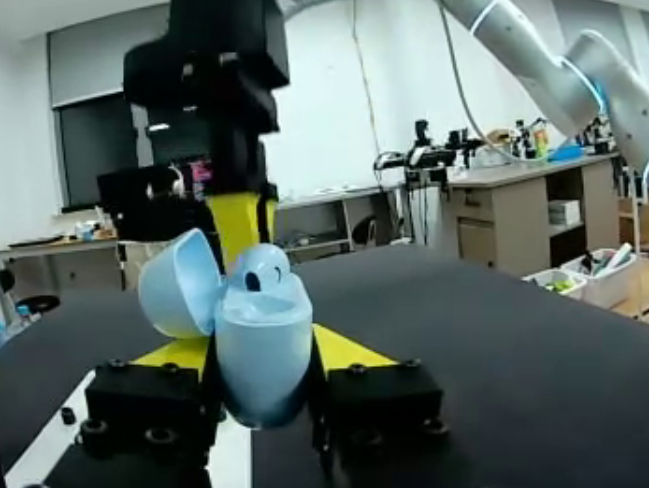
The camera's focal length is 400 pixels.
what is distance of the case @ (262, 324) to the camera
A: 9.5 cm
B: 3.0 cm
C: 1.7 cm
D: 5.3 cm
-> A
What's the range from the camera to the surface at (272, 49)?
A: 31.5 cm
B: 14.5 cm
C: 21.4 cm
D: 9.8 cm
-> C
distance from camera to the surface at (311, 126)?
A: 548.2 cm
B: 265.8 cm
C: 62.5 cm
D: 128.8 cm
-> B
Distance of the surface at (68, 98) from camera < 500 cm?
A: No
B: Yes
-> B
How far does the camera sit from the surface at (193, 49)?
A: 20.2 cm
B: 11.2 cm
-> A
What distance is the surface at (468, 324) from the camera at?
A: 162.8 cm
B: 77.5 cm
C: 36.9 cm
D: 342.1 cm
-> C
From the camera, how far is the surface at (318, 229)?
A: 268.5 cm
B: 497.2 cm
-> A
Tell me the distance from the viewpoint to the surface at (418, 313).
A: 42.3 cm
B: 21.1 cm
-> A
